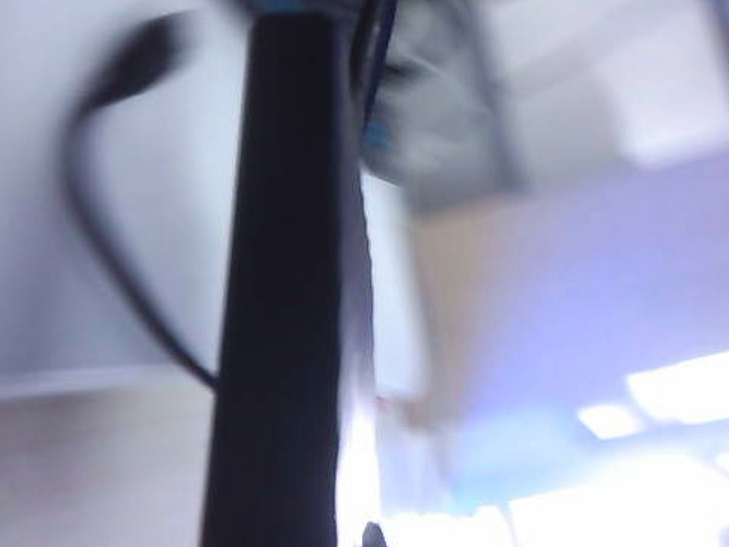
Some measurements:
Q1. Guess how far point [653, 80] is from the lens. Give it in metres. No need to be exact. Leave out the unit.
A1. 0.74

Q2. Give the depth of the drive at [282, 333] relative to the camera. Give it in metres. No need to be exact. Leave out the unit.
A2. 0.08

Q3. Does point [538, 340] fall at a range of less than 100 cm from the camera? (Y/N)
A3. Y

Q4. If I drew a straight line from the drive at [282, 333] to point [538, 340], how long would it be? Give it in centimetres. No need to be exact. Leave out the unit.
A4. 57

